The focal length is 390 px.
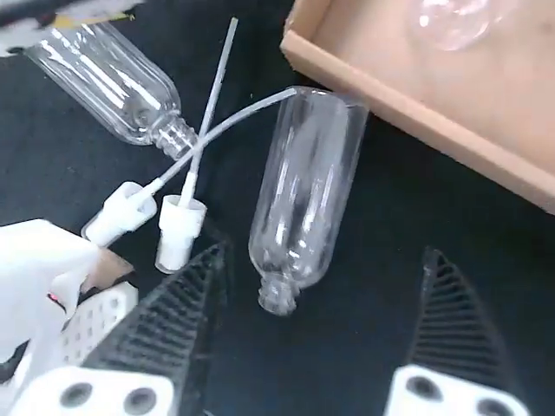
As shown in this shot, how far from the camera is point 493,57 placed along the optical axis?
0.197m

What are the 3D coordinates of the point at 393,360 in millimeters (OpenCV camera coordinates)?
(68, 88, 222)

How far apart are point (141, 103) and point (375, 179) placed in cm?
12.9

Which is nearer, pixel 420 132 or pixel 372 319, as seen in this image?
pixel 420 132

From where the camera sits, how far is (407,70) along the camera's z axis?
20.2cm

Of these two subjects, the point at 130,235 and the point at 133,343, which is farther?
the point at 130,235

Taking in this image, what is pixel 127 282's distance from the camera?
0.797 feet

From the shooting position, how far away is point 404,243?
0.213m

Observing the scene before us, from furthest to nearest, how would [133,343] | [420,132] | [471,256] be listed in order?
[471,256] → [420,132] → [133,343]

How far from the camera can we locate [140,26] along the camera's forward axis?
8.58 inches

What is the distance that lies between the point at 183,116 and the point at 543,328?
0.225m

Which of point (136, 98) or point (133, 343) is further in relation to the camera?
point (136, 98)

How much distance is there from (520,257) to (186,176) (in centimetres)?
18.5

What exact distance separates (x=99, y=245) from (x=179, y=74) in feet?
0.359

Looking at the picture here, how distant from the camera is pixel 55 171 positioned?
23.7cm

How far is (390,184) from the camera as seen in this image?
21.0 centimetres

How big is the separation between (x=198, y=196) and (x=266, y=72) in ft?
0.258

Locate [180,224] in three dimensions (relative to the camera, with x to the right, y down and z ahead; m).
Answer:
(-0.050, 0.011, 0.215)

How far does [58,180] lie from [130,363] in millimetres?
190

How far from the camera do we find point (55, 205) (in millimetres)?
241

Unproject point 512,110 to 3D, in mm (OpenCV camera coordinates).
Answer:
(120, -47, 198)

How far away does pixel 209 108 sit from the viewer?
21.5cm

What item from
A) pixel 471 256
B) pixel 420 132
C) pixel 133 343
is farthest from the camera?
pixel 471 256
